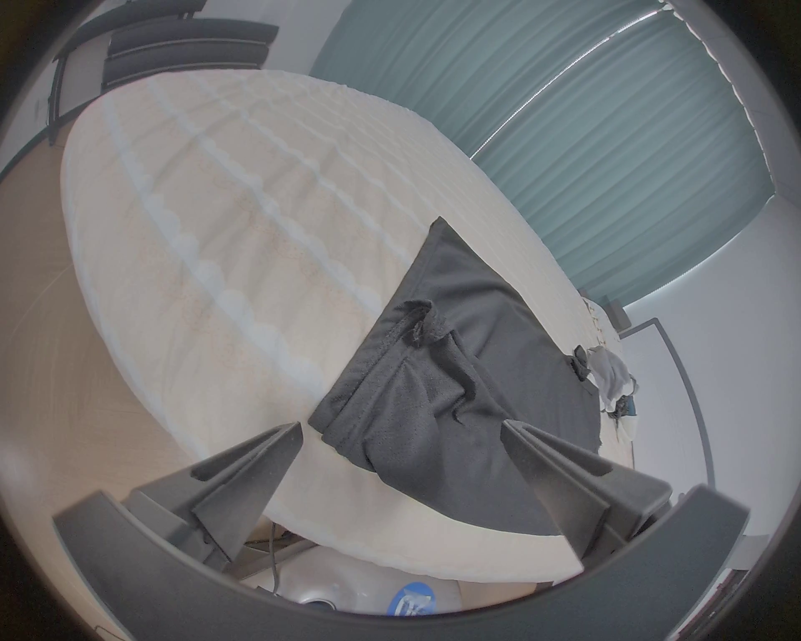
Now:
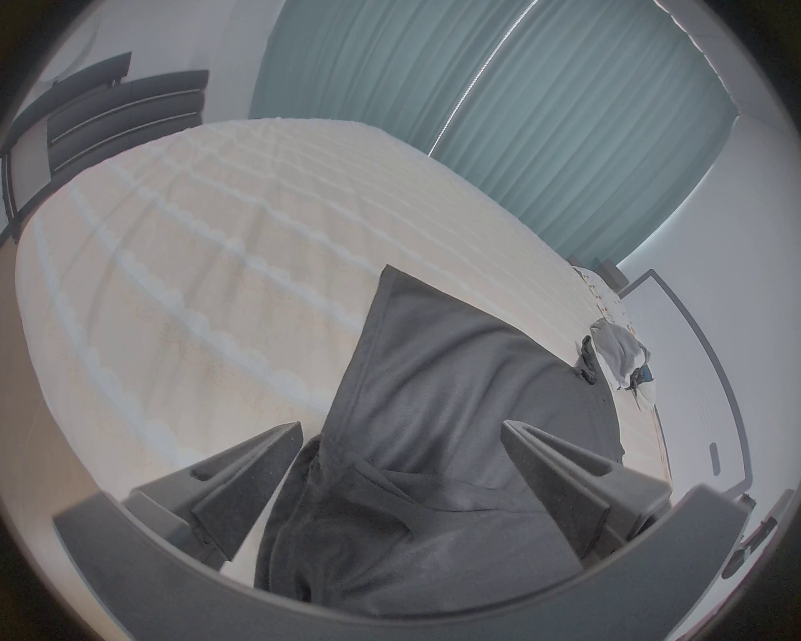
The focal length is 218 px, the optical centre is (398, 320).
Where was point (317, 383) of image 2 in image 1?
[364, 281]
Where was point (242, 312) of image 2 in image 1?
[311, 210]
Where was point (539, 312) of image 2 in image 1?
[545, 314]
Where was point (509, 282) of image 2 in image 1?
[523, 280]
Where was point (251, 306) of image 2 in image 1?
[319, 209]
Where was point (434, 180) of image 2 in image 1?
[473, 179]
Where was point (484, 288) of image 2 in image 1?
[503, 274]
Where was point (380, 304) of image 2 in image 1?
[421, 247]
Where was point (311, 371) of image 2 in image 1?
[361, 271]
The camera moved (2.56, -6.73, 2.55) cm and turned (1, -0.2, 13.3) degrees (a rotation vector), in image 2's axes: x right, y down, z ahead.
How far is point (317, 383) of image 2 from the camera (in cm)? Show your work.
In image 1: (364, 281)
Lens distortion: small
Without the rotation = (364, 281) rotated by (-1, 0.2, -13.3) degrees = (357, 294)
Shift in y = 294 - 383 = -89 px
Pixels from centre = 294 - 320 = -26 px
Depth = (focal length * move down - pixels from centre * move ahead) / shift = (218 * (-6.73) - (-26) * 2.55) / (-89) = (-1467.14 - (-66.3)) / (-89) = -1400.84 / (-89) = 15.7 cm
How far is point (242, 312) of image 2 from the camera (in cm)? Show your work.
In image 1: (311, 210)
Lens distortion: too large to triangulate
Estimated depth ~ 14.7 cm
